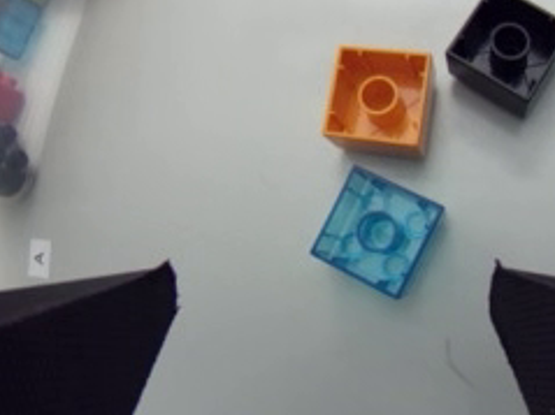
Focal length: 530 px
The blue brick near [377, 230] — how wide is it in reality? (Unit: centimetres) About 3.2 cm across.
